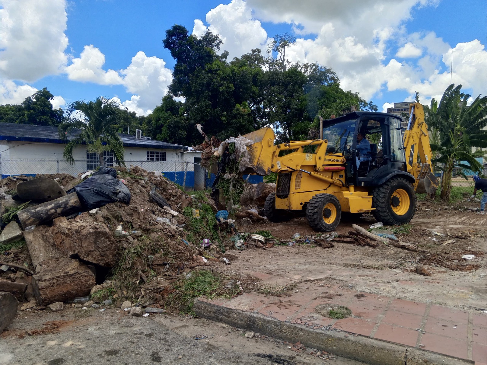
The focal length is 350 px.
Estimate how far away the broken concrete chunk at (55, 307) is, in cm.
444.5
